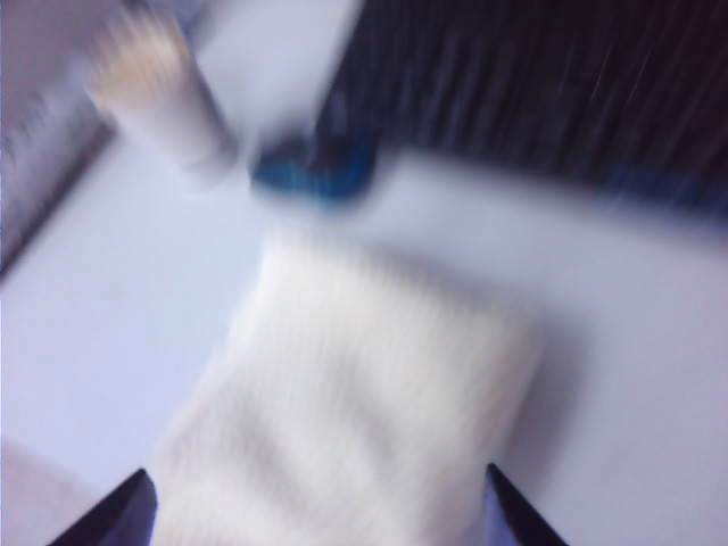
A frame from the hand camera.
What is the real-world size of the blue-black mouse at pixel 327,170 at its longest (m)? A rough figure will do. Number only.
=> 0.09
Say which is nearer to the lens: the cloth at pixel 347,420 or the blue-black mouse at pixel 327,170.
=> cloth
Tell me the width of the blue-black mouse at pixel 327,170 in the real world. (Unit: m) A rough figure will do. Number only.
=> 0.04
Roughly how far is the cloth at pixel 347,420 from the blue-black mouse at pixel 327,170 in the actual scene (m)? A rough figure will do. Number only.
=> 0.16
